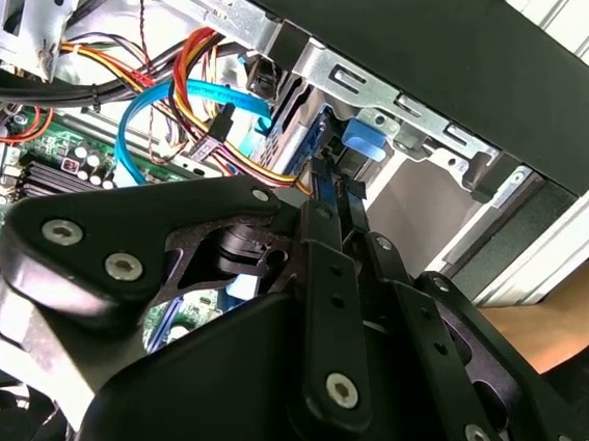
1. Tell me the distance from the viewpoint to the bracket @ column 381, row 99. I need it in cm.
About 13.6 cm.
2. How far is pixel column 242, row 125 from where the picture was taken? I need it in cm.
About 30.2 cm.
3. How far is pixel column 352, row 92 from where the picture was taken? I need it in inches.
About 5.3 in.
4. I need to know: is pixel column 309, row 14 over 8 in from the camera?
No.
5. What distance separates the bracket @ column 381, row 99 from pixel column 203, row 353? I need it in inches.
About 4.0 in.
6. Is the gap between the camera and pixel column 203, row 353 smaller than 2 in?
No.
